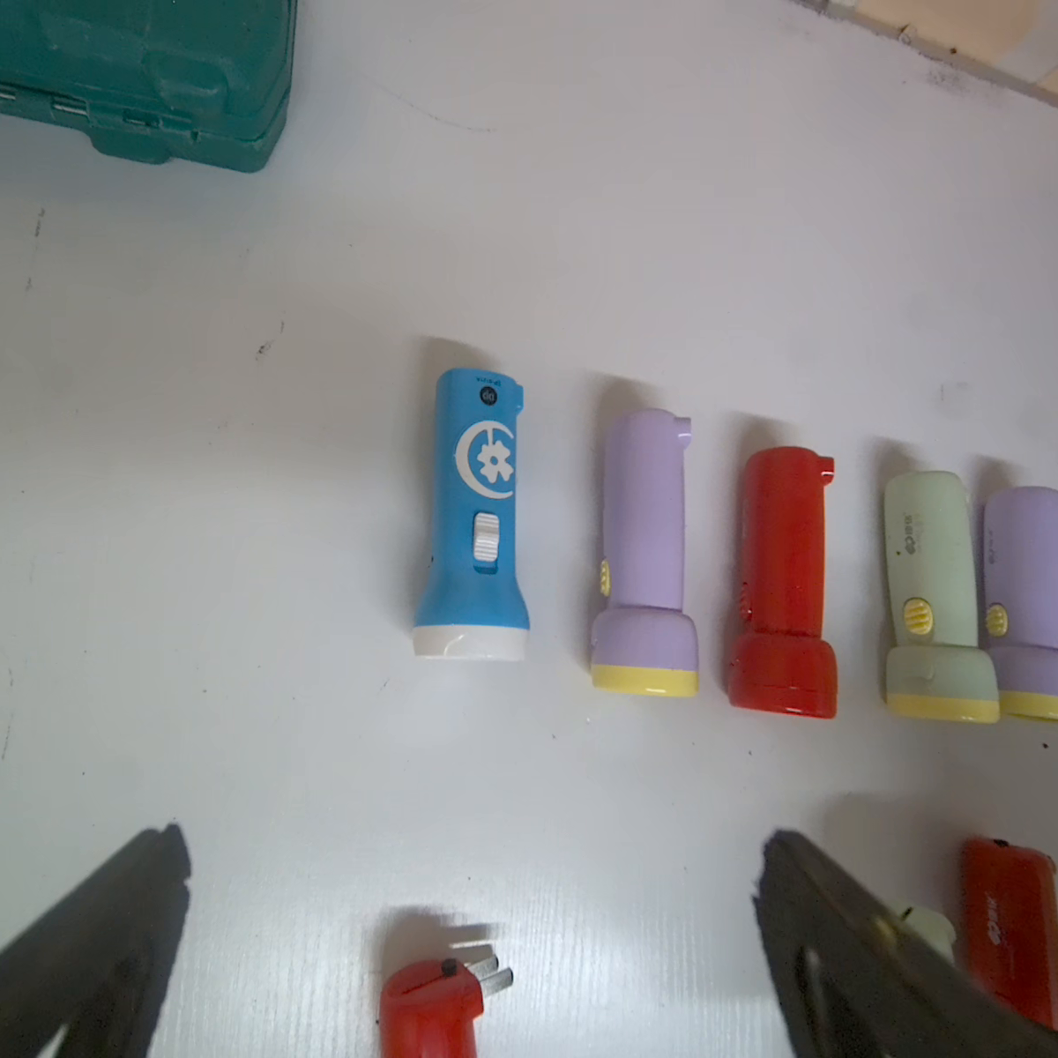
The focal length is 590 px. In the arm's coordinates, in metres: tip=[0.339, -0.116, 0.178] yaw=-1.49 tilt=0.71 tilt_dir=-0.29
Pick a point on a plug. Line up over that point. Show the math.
Plug: at (435, 994)
Spot straight below the gripper: (356, 727)
Offset right in the image: about 0.032 m
Offset up in the image: about -0.093 m
Image right, in the arm's axes = (cos(yaw), sin(yaw)) = (cos(-1.49), sin(-1.49)) = (0.081, -0.997)
Image up, in the arm's axes = (-sin(yaw), cos(yaw)) = (0.997, 0.081)
Move = offset right * image right + offset up * image up = 0.032 * (0.081, -0.997) + (-0.093) * (0.997, 0.081) = (-0.090, -0.039) m
New position = tip + move = (0.339, -0.116) + (-0.090, -0.039) = (0.249, -0.155) m
Distance to move = sqrt((-0.090)^2 + (-0.039)^2) = 0.098 m
Lined up already (within 0.02 m)? 0.098 >= 0.02, so no
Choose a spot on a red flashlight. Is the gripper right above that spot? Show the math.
Red flashlight: at (783, 677)
Spot straight below the gripper: (356, 727)
Offset right in the image: about 0.185 m
Offset up in the image: about 0.019 m
Image right, in the arm's axes = (cos(yaw), sin(yaw)) = (cos(-1.49), sin(-1.49)) = (0.081, -0.997)
Image up, in the arm's axes = (-sin(yaw), cos(yaw)) = (0.997, 0.081)
Move = offset right * image right + offset up * image up = 0.185 * (0.081, -0.997) + 0.019 * (0.997, 0.081) = (0.034, -0.183) m
New position = tip + move = (0.339, -0.116) + (0.034, -0.183) = (0.373, -0.299) m
Distance to move = sqrt(0.034^2 + (-0.183)^2) = 0.186 m
Lined up (within 0.02 m)? 0.186 >= 0.02, so no
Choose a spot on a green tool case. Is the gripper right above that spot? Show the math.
Green tool case: at (166, 78)
Spot straight below the gripper: (356, 727)
Offset right in the image: about -0.082 m
Offset up in the image: about 0.221 m
Image right, in the arm's axes = (cos(yaw), sin(yaw)) = (cos(-1.49), sin(-1.49)) = (0.081, -0.997)
Image up, in the arm's axes = (-sin(yaw), cos(yaw)) = (0.997, 0.081)
Move = offset right * image right + offset up * image up = -0.082 * (0.081, -0.997) + 0.221 * (0.997, 0.081) = (0.214, 0.100) m
New position = tip + move = (0.339, -0.116) + (0.214, 0.100) = (0.553, -0.016) m
Distance to move = sqrt(0.214^2 + 0.100^2) = 0.236 m
Lined up (within 0.02 m)? 0.236 >= 0.02, so no
